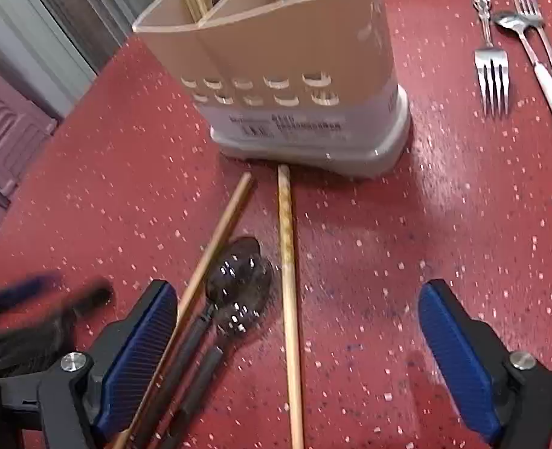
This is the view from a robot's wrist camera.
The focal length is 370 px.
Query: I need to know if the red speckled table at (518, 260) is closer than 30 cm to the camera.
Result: Yes
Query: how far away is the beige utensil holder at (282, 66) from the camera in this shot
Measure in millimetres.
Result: 188
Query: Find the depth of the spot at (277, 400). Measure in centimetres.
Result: 18.9
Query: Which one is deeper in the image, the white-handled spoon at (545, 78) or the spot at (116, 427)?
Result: white-handled spoon at (545, 78)
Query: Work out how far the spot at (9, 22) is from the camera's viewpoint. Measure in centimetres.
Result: 80.1
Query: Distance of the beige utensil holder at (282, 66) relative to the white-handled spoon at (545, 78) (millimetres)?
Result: 200
